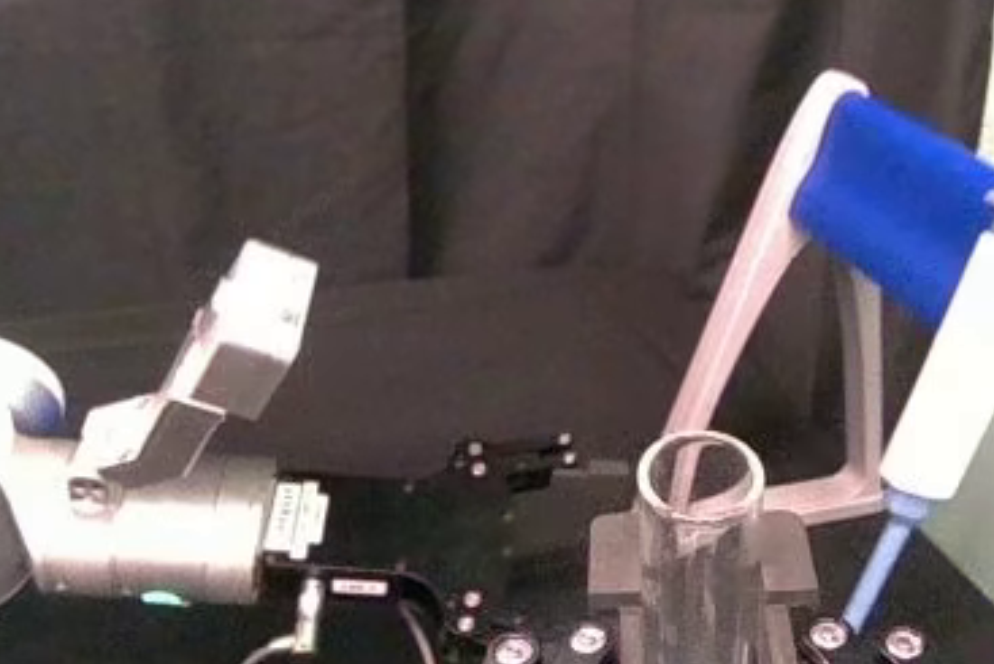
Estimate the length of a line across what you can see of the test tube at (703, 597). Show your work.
Real size ≈ 1.6 cm
Endpoints: (643, 597), (759, 597)
Size in pixels = 759 − 643 = 116 px
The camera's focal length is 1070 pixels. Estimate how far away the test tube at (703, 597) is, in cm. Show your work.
Depth = focal length × real size ÷ size in pixels = 1070 × 1.6 ÷ 116 = 14.8 cm
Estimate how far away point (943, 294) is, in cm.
43.7
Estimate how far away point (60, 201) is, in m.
0.751
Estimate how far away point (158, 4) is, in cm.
71.5
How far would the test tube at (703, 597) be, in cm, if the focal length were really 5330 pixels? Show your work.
Depth = focal length × real size ÷ size in pixels = 5330 × 1.6 ÷ 116 = 73.5 cm
